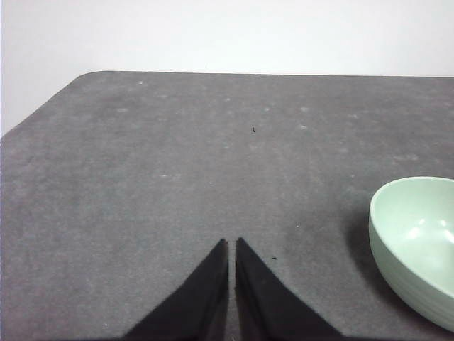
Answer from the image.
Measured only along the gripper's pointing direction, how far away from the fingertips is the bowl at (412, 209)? 14.5 centimeters
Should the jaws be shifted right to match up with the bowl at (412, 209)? yep
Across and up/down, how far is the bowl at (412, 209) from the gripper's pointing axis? right by 15.4 centimeters, down by 5.8 centimeters
